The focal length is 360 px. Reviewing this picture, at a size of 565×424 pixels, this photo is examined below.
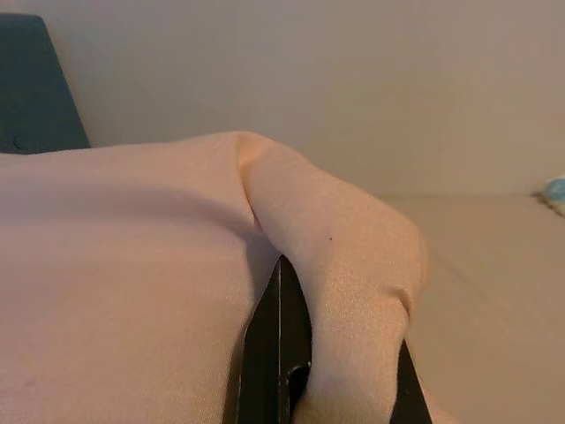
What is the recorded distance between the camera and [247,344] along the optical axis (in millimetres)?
67

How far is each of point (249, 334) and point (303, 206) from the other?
39 millimetres

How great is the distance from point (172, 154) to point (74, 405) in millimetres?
80

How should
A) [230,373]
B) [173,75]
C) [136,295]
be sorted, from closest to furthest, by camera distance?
[230,373] → [136,295] → [173,75]

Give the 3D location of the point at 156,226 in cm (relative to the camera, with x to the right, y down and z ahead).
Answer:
(-4.1, 0.6, 11.7)

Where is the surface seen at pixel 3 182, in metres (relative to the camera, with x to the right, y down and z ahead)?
(-0.097, -0.009, 0.124)

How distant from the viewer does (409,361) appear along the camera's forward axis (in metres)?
0.061

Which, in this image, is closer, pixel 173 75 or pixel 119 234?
pixel 119 234

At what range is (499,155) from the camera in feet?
2.868

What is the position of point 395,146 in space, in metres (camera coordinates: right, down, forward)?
(0.273, -0.149, 0.864)

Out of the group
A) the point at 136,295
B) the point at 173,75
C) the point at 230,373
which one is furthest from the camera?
the point at 173,75

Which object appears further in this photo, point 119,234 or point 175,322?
point 119,234

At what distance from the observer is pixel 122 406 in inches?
2.79

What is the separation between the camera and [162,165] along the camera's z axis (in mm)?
122

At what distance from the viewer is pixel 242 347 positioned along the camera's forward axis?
0.075 m

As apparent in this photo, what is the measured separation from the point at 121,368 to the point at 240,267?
0.040 m

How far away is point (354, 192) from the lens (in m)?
0.101

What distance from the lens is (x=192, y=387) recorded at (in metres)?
0.073

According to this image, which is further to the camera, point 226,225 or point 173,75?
point 173,75

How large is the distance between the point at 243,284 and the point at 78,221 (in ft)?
0.210

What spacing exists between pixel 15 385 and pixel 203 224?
0.060 meters

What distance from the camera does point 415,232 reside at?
91mm

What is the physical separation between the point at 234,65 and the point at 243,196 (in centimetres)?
76.5
